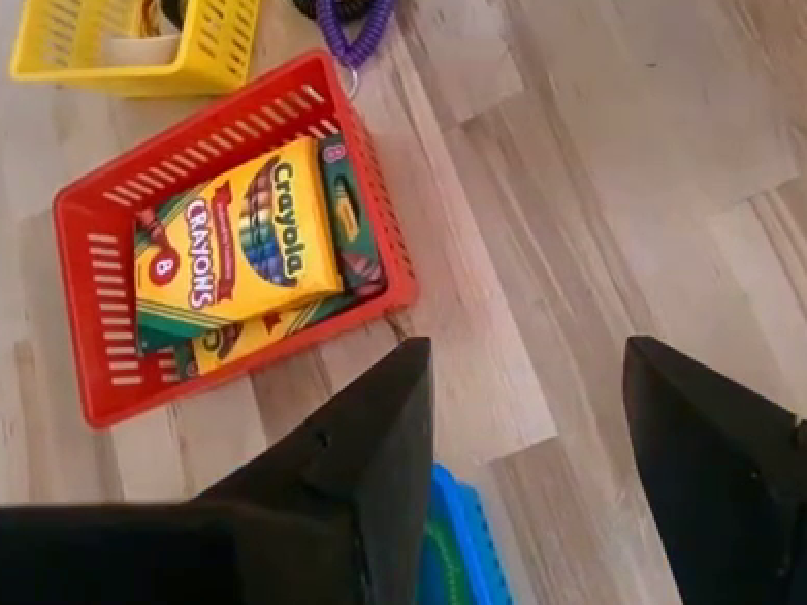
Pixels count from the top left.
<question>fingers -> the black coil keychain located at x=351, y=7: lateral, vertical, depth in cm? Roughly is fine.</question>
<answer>8 centimetres left; 5 centimetres up; 26 centimetres forward</answer>
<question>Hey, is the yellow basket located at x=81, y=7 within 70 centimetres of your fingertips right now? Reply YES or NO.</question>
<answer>YES</answer>
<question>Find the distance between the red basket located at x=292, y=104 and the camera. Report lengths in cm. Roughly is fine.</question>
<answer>29 centimetres</answer>
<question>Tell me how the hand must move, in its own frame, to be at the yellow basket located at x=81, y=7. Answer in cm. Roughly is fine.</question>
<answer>23 centimetres left; 5 centimetres up; 29 centimetres forward</answer>
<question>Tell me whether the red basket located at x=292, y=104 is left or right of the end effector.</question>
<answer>left</answer>
